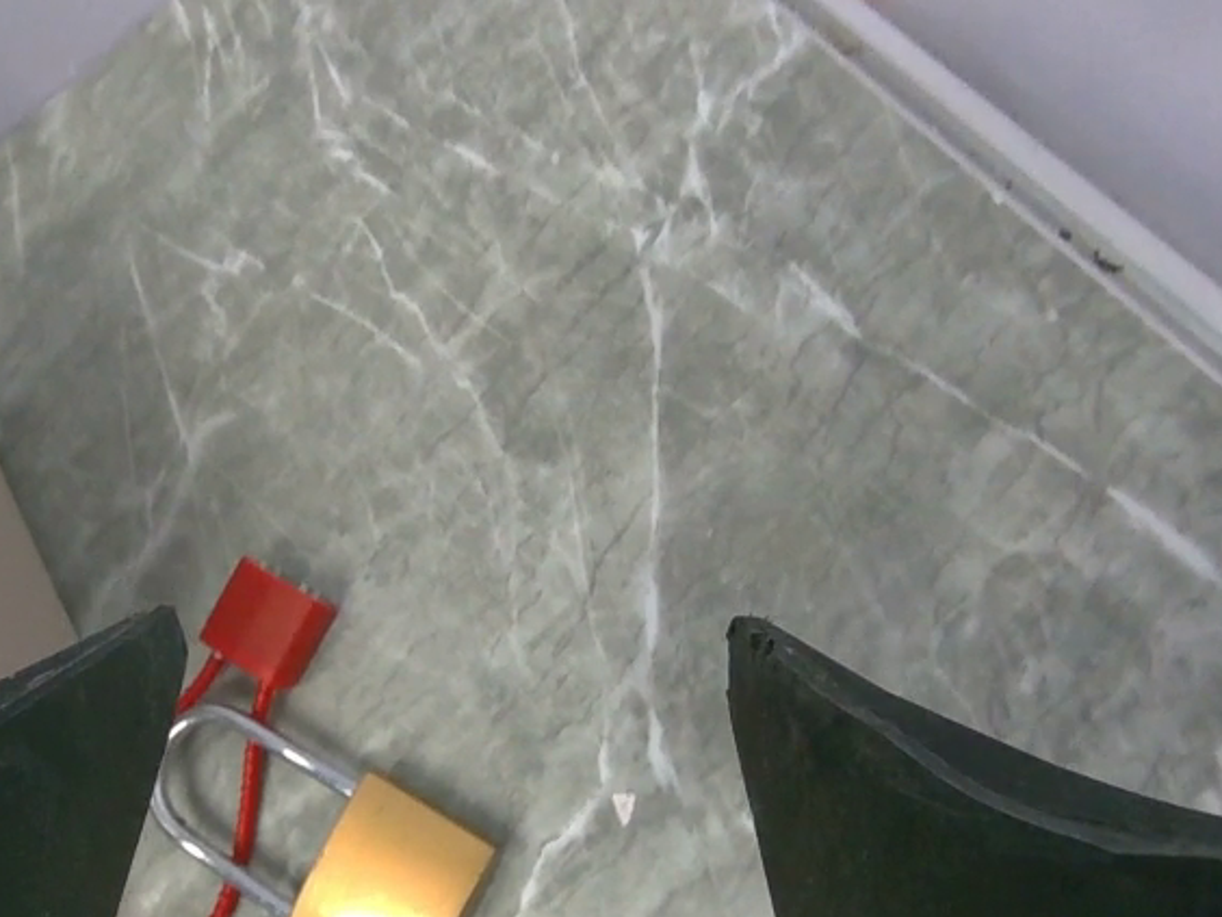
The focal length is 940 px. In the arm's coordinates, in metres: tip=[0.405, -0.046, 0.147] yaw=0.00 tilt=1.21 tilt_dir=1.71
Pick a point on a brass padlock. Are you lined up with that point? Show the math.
Brass padlock: pixel (373, 915)
Where the gripper would land if lowered vertically: (621, 719)
Gap right in the image: about -0.068 m
Gap up in the image: about -0.054 m
Image right, in the arm's axes = (cos(yaw), sin(yaw)) = (cos(0.00), sin(0.00)) = (1.000, 0.000)
Image up, in the arm's axes = (-sin(yaw), cos(yaw)) = (0.000, 1.000)
Move = gap right * image right + gap up * image up = -0.068 * (1.000, 0.000) + (-0.054) * (0.000, 1.000) = (-0.068, -0.054) m
Goal = tip + move = (0.405, -0.046) + (-0.068, -0.054) = (0.337, -0.100) m
Distance to move = sqrt((-0.068)^2 + (-0.054)^2) = 0.087 m
Lined up (within 0.02 m)? 0.087 >= 0.02, so no
